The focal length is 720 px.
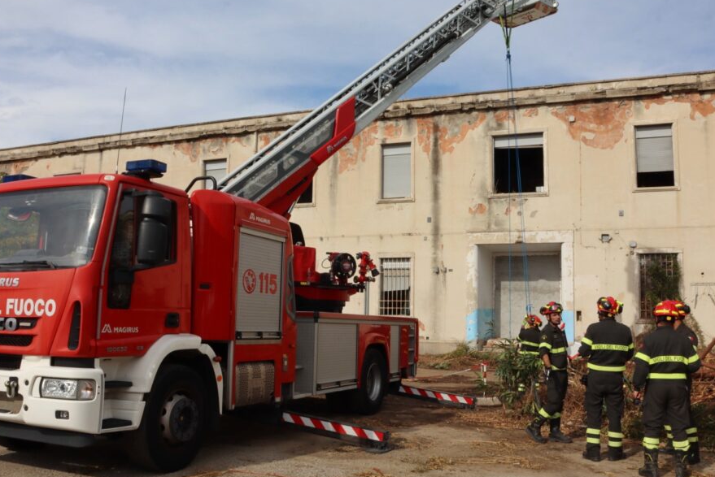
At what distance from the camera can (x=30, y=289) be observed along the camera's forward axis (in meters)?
5.67

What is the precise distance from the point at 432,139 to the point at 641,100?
17.7ft

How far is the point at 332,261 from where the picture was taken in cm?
945

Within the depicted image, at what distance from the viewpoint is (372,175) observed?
20476 millimetres

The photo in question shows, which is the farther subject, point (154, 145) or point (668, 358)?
point (154, 145)

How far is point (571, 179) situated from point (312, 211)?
7.28 metres

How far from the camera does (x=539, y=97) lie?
19024 mm

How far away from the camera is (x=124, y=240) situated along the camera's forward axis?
5903mm

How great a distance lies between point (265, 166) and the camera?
29.6 ft

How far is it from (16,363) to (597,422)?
561 centimetres

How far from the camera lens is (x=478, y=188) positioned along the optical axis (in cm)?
1945

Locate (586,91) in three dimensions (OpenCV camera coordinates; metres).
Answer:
(5.92, -3.82, 18.82)

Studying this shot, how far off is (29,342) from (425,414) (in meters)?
6.36

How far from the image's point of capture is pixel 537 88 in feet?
63.1

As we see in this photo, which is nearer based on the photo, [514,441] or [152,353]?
[152,353]

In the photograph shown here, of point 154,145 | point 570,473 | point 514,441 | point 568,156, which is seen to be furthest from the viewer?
point 154,145

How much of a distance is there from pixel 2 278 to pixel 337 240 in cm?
1510

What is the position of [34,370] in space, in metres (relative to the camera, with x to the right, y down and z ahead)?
(-2.51, 1.02, 5.56)

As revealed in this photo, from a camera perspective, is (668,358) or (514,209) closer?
(668,358)

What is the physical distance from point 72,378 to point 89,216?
4.27 ft

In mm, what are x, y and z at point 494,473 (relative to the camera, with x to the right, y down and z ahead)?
(1293, 2212, 6868)

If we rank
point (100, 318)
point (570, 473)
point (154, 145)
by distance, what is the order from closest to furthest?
point (100, 318) → point (570, 473) → point (154, 145)

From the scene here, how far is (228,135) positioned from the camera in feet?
72.8
